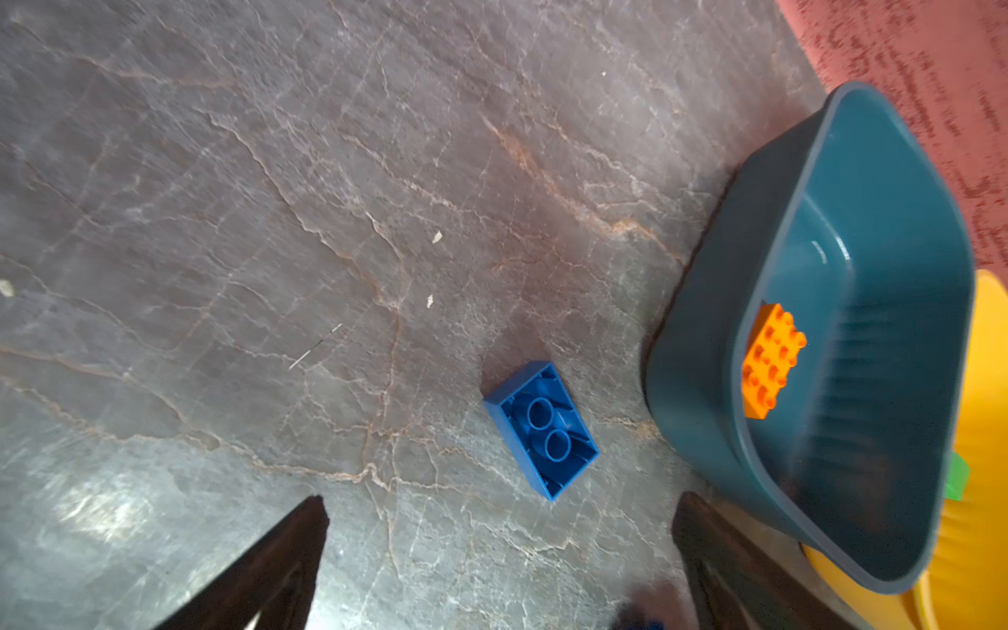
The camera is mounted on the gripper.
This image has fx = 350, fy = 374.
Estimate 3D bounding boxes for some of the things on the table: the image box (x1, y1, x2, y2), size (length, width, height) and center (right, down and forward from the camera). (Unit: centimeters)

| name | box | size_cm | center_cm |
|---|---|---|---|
| blue toy brick | [484, 361, 600, 501] | [5.5, 3.6, 2.4] | [1.5, 4.9, 16.8] |

